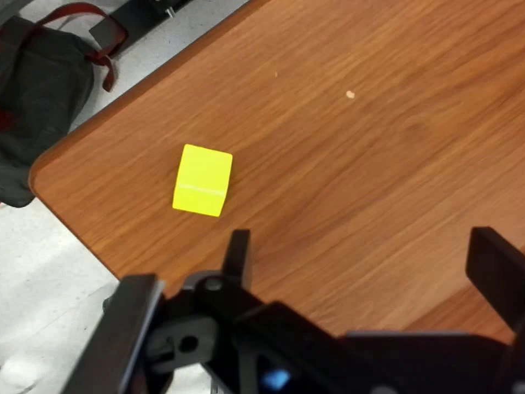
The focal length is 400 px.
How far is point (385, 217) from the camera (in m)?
0.278
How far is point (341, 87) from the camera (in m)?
0.251
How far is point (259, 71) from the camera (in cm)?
24.1
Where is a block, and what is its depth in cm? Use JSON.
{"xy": [203, 180], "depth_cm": 24.2}
